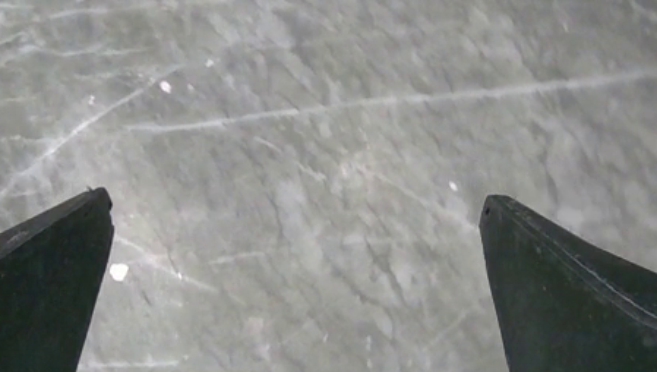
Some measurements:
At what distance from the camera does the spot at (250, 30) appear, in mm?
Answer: 364 mm from the camera.
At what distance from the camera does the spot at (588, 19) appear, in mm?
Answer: 334 mm from the camera.
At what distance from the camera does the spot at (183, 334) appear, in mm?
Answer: 330 mm from the camera.
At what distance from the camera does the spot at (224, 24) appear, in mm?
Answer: 367 mm from the camera.
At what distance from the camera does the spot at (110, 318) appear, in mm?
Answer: 338 mm from the camera.
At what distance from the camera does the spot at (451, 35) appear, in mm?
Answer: 343 mm from the camera.
